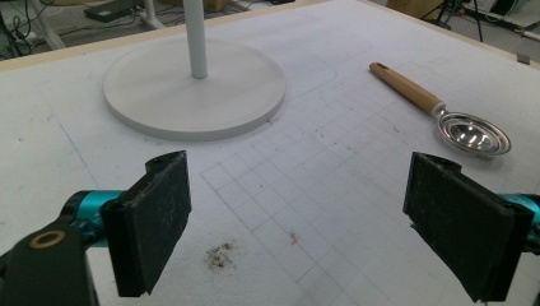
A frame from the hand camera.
### what is distance of the spot at (198, 216) to the camera
Use cm.
Around 21.1 cm

### Assess if the spoon at pixel (440, 109) is at a larger distance from the camera than the white mat at pixel (357, 58).
No

### Distance, the white mat at pixel (357, 58) to the spoon at pixel (440, 109)? Use cm.
Around 15.9 cm

### The spot at (437, 200) is less than 20 cm from camera, true?
Yes

### Is the gap between the camera and the spot at (176, 277) smaller than 8.3 cm?
No

### Is the spot at (246, 240) more distant from the camera than 40 cm?
No

